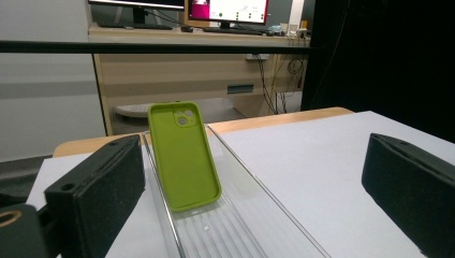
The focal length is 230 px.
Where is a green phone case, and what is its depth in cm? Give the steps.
Pixel: (184, 159)
Edge pixels: (168, 104), (196, 205)
Apparent span = √((196 − 168)² + (205 − 104)²) = 105 px
True span ≈ 15.0 cm
Distance = focal length × true span / apparent span = 230 × 15.0 / 105 = 32.9 cm
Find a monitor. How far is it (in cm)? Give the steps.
Pixel: (241, 12)
Edge pixels: (188, 14), (266, 14)
Apparent span = 266 − 188 = 78 px
True span ≈ 60.8 cm
Distance = focal length × true span / apparent span = 230 × 60.8 / 78 = 179.3 cm
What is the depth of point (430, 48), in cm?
101.4
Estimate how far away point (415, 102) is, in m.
1.09
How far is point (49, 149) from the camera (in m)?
1.30
